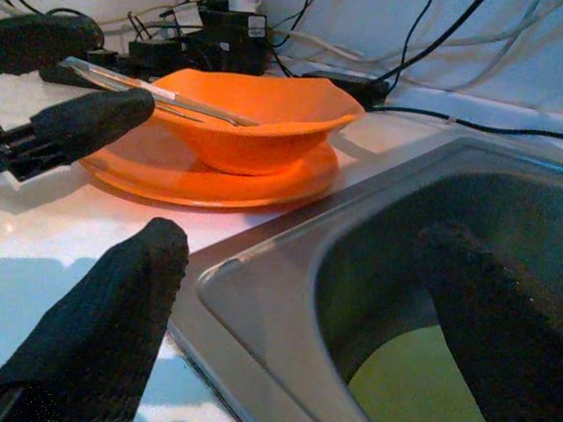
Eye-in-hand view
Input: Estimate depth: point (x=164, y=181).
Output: 10.8in.
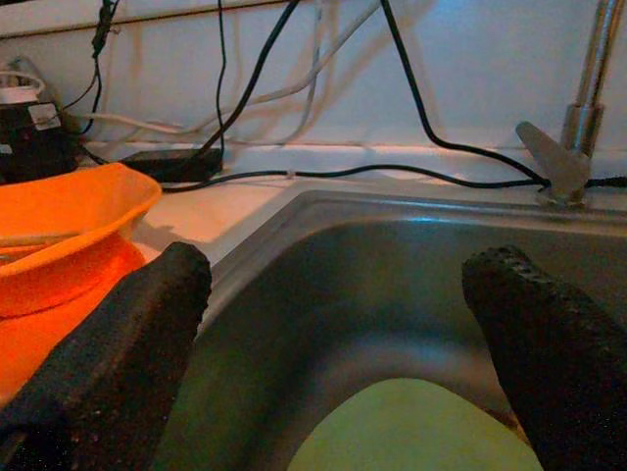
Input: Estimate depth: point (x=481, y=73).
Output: 15.0in.
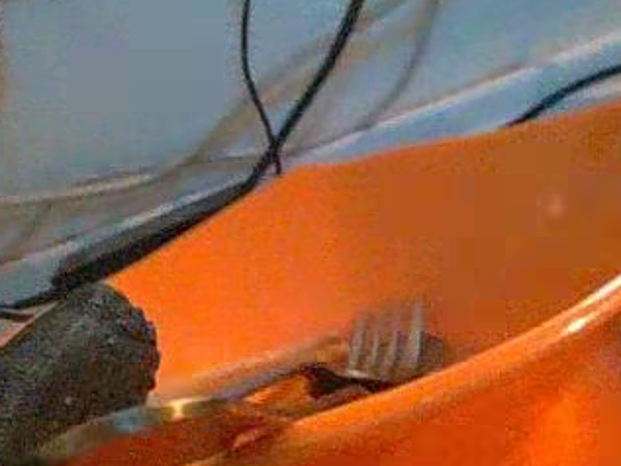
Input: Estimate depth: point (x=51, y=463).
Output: 2.8in.
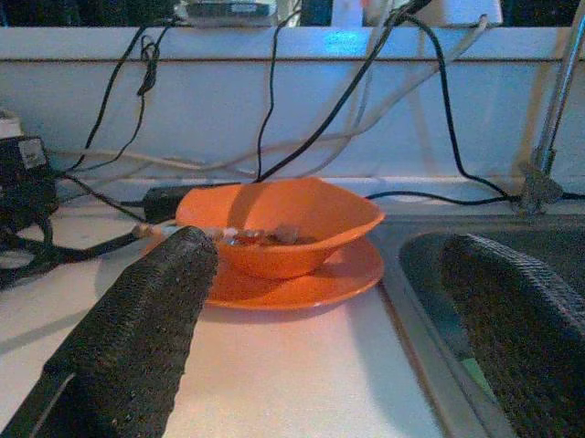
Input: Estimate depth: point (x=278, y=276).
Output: 13.1in.
